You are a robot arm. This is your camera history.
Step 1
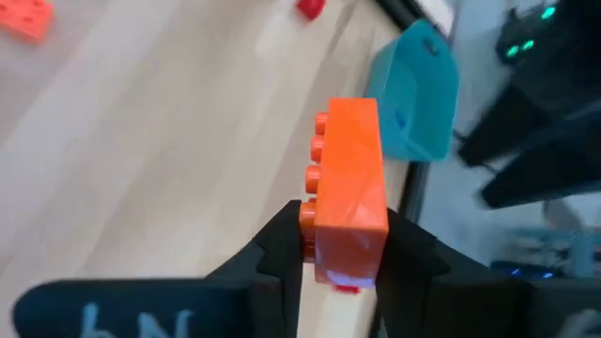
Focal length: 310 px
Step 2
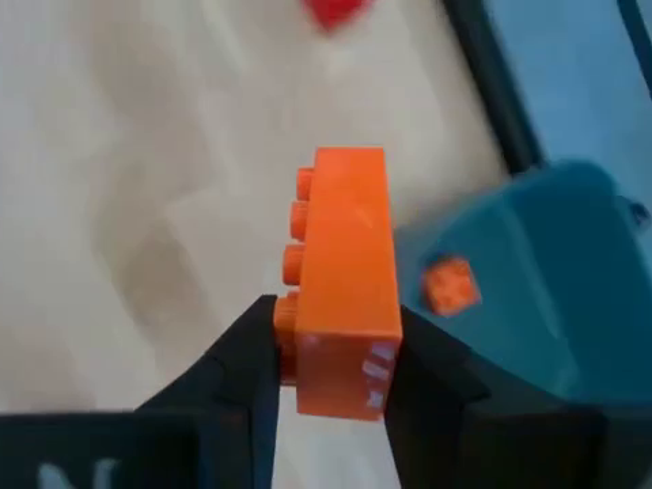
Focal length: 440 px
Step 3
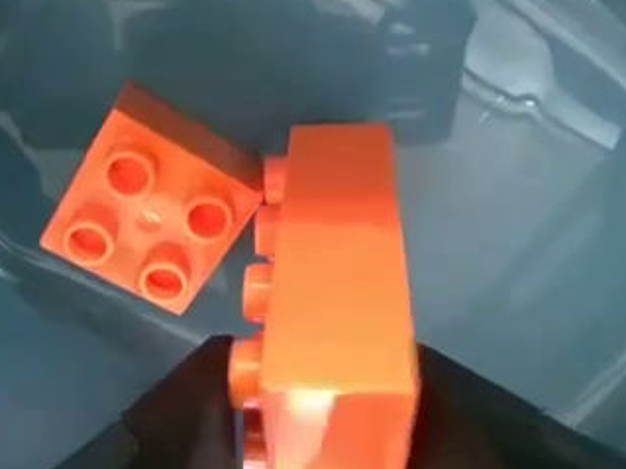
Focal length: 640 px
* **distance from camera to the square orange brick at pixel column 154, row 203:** 11.6 cm.
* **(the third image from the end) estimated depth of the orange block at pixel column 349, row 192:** 8.6 cm.
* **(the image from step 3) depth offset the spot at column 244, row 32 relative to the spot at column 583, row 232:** -2.9 cm.
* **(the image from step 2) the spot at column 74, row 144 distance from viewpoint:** 25.5 cm.
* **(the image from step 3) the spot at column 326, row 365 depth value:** 8.0 cm.
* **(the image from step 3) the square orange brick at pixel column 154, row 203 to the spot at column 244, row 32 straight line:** 4.1 cm.
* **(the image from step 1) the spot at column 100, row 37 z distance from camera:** 28.1 cm.
